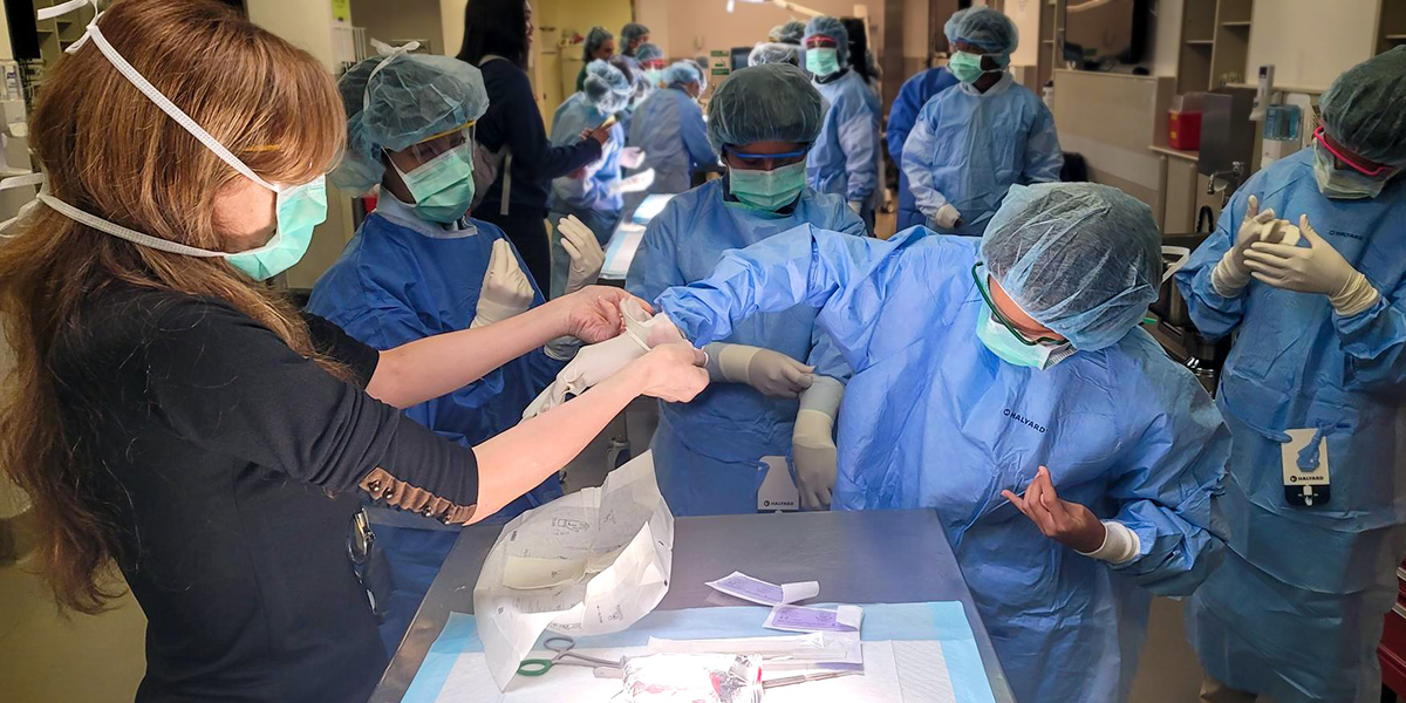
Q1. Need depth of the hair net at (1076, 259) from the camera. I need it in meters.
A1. 1.76m

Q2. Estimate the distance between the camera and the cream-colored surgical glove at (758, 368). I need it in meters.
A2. 2.38m

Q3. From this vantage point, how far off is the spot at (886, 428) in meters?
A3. 1.97m

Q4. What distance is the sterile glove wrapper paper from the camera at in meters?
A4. 1.71m

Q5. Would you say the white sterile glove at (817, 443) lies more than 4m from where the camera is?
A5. no

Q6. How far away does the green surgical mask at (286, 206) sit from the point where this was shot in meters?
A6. 1.53m

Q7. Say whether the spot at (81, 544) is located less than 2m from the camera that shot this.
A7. yes

